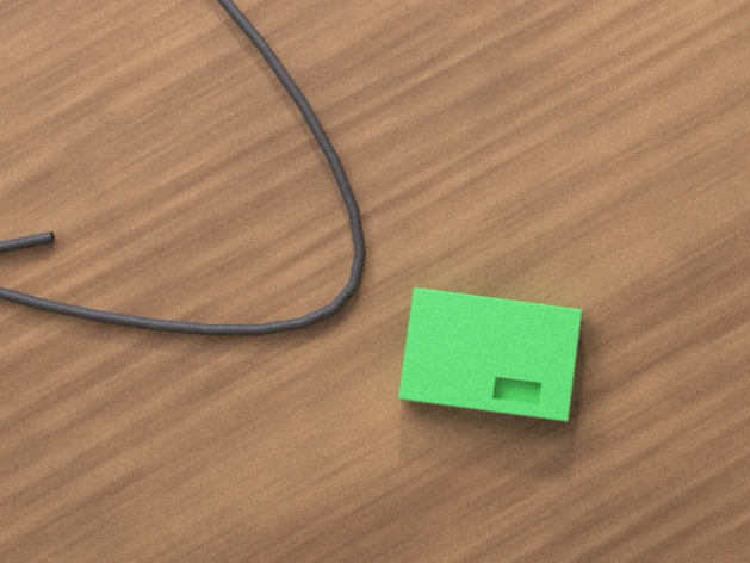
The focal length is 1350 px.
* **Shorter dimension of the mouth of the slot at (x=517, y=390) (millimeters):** 9
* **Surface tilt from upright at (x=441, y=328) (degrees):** 90
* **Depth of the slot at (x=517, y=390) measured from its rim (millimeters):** 5
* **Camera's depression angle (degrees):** 82
